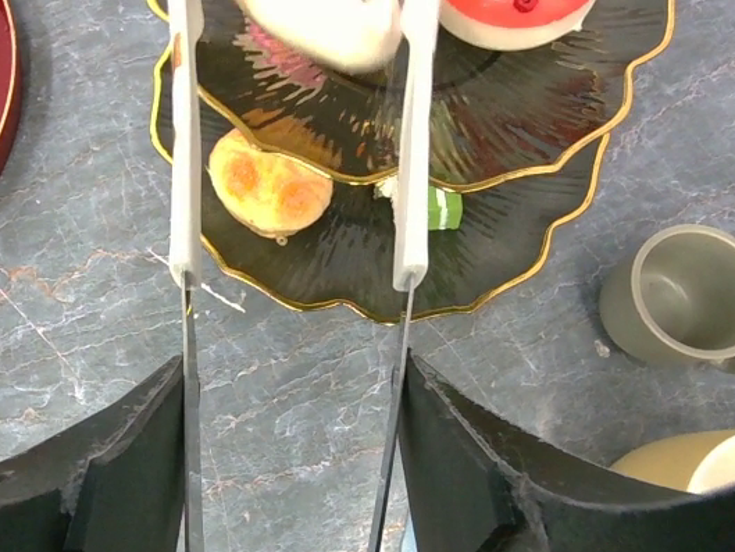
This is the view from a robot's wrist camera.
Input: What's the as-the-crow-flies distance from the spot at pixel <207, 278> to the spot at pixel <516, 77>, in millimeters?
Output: Approx. 195 mm
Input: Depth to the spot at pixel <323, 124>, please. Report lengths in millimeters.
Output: Approx. 214 mm
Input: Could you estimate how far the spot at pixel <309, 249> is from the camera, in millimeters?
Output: Approx. 328 mm
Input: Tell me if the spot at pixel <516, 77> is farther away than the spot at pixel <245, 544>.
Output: No
